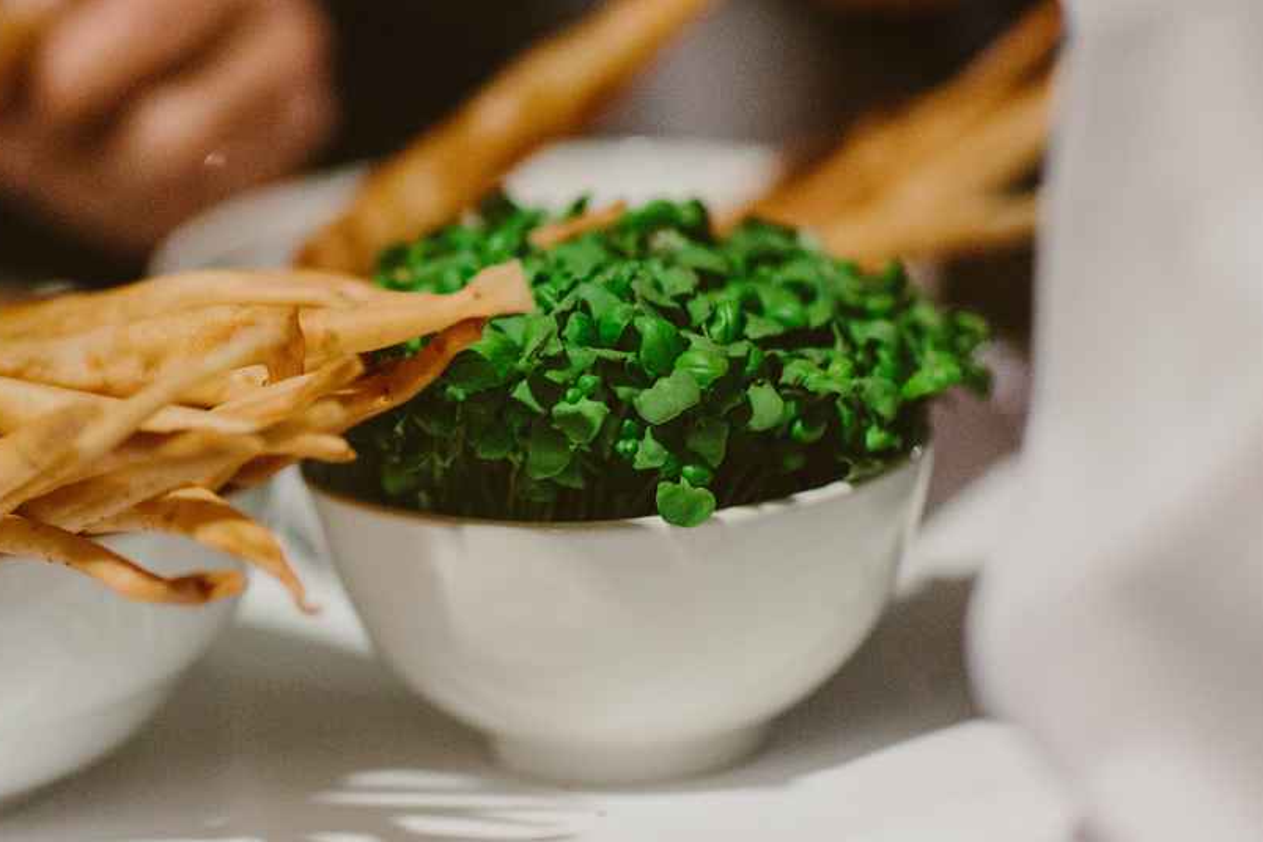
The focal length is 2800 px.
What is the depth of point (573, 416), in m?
0.447
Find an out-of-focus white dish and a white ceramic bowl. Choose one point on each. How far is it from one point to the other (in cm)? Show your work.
Out-of-focus white dish: pixel (529, 181), depth ≈ 77.7 cm
White ceramic bowl: pixel (625, 620), depth ≈ 46.2 cm
Offset in the image plane ≈ 9.5 cm
Depth offset = 77.7 - 46.2 = 31.5 cm
Straight-line distance = sqrt(offset in the image plane^2 + depth offset^2) = sqrt(9.5^2 + 31.5^2) = 32.9 cm
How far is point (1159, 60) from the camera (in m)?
0.452
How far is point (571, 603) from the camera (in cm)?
46.2
